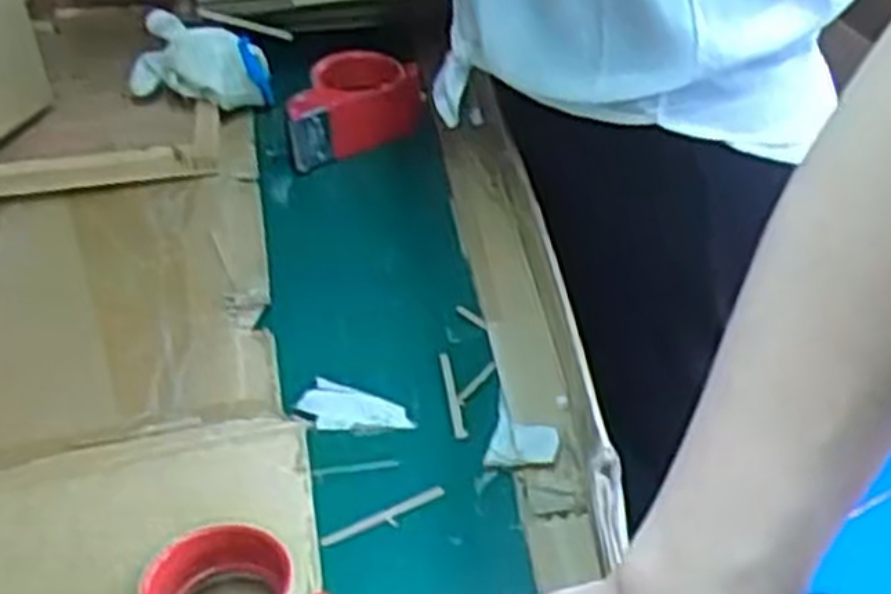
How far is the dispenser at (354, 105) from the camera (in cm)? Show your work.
Edges: (285, 112), (422, 112)
Physical size ≈ 12.6 cm
Apparent size = 422 - 285 = 137 px
Focal length ≈ 1090 px
Distance = focal length * physical size / apparent size = 1090 * 12.6 / 137 = 100.2 cm
